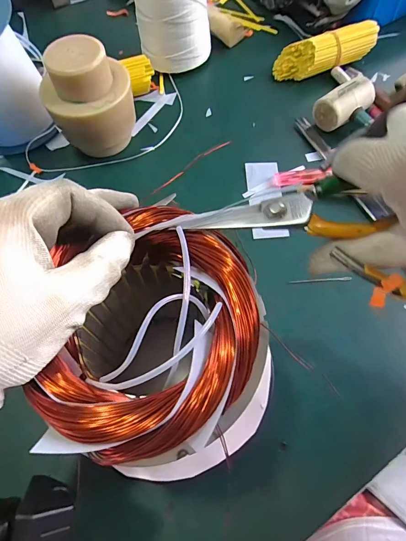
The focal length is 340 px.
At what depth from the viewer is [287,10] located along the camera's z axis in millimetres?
630

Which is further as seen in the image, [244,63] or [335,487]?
[244,63]

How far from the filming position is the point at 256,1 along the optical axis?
2.167 feet

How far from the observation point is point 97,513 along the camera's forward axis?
0.308 metres

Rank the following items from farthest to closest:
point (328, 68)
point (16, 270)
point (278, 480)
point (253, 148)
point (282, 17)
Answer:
1. point (282, 17)
2. point (328, 68)
3. point (253, 148)
4. point (278, 480)
5. point (16, 270)

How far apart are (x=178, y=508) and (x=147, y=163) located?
0.409m

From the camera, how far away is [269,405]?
335 millimetres

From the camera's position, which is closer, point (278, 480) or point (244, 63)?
point (278, 480)

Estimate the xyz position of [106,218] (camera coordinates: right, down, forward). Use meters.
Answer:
(-0.054, -0.029, 0.192)

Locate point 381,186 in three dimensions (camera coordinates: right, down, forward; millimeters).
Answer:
(81, -38, 156)

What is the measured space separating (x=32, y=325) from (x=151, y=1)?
0.514 meters

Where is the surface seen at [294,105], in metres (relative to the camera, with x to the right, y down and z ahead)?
(0.141, -0.256, 0.532)

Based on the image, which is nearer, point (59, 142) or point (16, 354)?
point (16, 354)

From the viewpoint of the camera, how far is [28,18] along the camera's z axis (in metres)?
0.677

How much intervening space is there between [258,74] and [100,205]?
0.499 metres

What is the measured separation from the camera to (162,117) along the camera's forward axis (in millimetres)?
529

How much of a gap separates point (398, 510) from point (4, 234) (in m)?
0.501

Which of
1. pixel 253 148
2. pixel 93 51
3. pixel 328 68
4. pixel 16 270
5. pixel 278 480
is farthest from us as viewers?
pixel 328 68

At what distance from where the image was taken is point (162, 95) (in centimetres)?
54.8

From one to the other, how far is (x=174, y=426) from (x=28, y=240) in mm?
113

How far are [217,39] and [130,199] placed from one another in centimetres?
51.7

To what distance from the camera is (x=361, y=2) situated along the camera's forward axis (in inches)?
21.61

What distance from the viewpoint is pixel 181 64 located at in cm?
54.8
